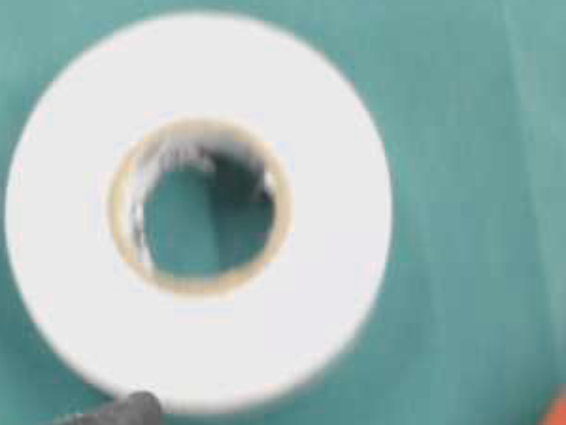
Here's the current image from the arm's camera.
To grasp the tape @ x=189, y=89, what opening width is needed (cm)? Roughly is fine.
7 centimetres
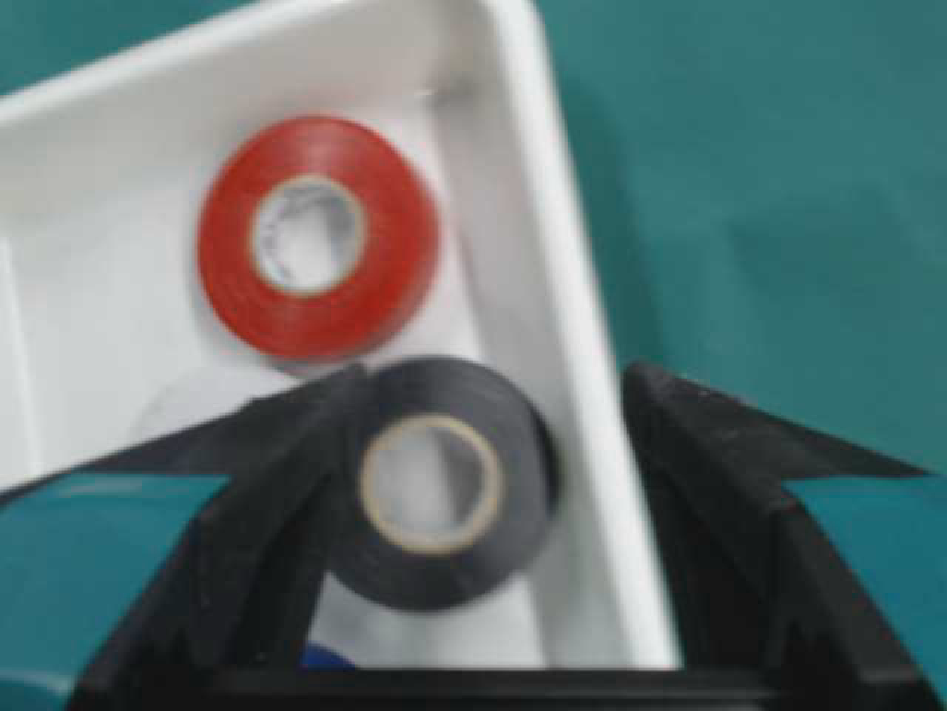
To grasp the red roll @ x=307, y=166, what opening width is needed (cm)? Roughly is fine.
7 centimetres
